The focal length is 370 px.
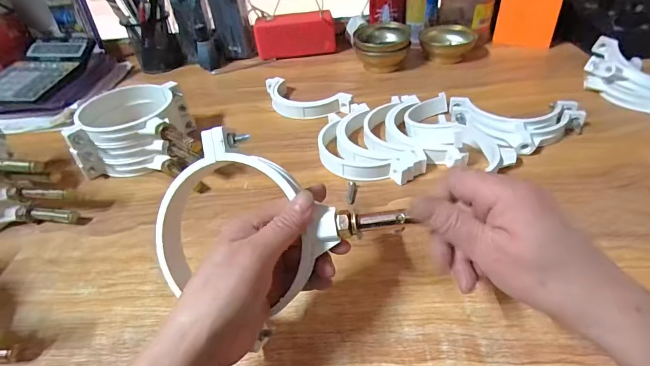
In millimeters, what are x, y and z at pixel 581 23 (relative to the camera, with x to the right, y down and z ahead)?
(469, -292, 675)

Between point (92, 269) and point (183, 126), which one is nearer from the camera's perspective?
point (92, 269)

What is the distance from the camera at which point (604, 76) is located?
0.497 meters

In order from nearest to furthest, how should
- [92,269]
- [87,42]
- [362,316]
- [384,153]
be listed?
[362,316] < [92,269] < [384,153] < [87,42]

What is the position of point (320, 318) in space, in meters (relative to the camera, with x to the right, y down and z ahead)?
(-0.004, 0.107, 0.291)

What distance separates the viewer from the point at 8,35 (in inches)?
26.82

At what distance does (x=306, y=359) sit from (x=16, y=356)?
8.70 inches

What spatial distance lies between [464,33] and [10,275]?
72.0 cm

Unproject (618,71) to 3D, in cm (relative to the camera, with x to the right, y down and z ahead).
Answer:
(38.7, -14.6, 48.6)

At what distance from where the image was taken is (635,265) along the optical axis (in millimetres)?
306

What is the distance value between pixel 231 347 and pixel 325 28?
24.35 inches

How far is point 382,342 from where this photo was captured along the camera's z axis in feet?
0.894

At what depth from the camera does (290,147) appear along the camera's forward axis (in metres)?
0.483

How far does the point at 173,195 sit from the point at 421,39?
57.6cm

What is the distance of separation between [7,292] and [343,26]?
684 millimetres

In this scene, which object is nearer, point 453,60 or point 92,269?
point 92,269

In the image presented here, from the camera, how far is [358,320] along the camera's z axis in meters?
0.288

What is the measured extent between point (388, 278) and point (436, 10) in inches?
22.98

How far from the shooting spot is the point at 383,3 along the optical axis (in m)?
0.679

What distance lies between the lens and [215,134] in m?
0.252

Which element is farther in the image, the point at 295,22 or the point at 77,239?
the point at 295,22

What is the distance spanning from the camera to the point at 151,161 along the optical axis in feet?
1.487

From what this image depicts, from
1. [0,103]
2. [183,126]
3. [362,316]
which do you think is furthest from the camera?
[0,103]
